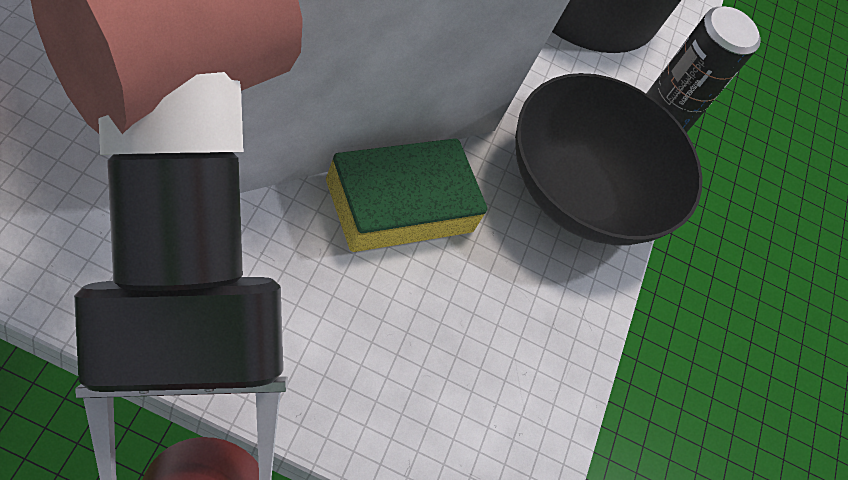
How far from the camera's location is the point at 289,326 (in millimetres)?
729

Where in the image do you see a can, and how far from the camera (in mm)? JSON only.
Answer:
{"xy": [706, 64], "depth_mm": 846}

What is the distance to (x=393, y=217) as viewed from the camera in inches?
29.94

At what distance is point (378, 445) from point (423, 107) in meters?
0.27

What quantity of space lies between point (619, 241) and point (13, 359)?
1.07m

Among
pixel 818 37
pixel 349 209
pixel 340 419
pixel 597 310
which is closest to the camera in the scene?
pixel 340 419

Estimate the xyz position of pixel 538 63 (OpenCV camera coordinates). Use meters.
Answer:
(0.109, -0.168, 0.941)

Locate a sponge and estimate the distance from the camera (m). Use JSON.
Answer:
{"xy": [404, 194], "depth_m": 0.774}

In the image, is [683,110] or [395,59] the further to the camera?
[683,110]

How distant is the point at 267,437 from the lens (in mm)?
535

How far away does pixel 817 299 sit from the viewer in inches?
80.08

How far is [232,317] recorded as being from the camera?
0.51 m

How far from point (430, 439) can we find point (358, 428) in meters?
0.05

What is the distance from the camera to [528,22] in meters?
0.75

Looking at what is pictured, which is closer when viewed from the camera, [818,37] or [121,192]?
[121,192]

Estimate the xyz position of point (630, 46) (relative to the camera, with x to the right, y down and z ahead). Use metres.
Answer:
(0.204, -0.191, 0.977)

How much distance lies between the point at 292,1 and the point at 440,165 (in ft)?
1.01

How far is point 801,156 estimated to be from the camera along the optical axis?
2239mm

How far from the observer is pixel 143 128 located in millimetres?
488
